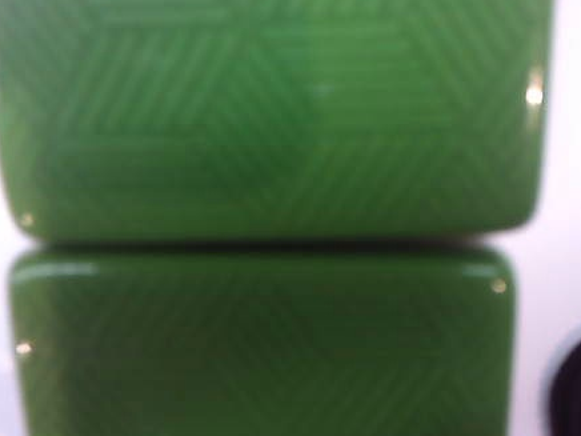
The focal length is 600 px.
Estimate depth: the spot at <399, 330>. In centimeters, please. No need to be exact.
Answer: ~5cm
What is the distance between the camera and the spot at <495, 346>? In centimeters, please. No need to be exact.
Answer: ~5cm
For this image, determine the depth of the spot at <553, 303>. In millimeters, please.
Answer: ~93mm
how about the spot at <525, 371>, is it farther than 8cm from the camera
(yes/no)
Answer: Yes
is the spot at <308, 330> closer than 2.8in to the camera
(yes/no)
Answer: Yes
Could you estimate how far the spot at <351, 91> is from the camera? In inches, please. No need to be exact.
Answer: ~2in
